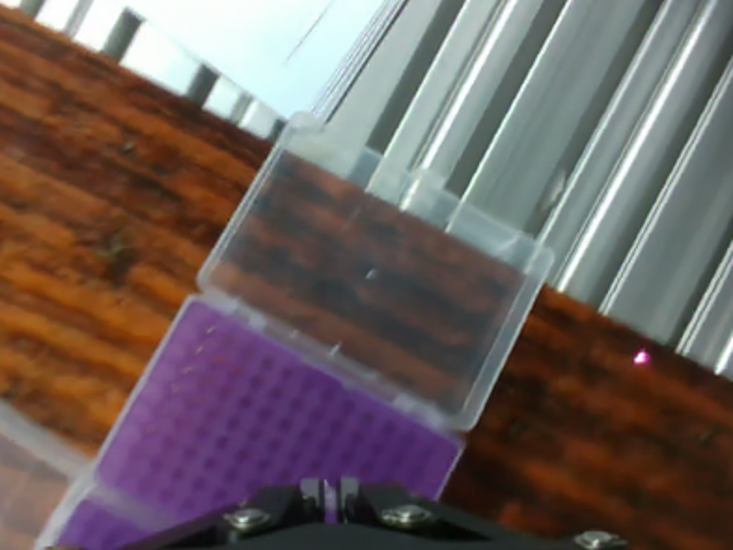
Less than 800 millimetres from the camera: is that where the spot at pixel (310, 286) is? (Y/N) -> Y
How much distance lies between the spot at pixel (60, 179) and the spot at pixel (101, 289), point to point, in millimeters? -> 50 millimetres
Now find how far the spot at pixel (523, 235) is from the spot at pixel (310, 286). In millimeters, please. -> 96 millimetres
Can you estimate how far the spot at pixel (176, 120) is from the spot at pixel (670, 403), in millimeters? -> 250 millimetres
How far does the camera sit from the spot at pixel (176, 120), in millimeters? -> 360 millimetres
